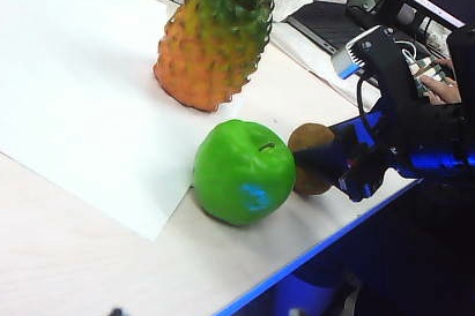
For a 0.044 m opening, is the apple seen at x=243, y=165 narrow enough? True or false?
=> False.
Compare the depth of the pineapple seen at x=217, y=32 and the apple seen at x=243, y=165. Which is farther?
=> The pineapple.
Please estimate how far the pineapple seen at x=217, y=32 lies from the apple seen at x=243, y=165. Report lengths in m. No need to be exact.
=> 0.16 m.
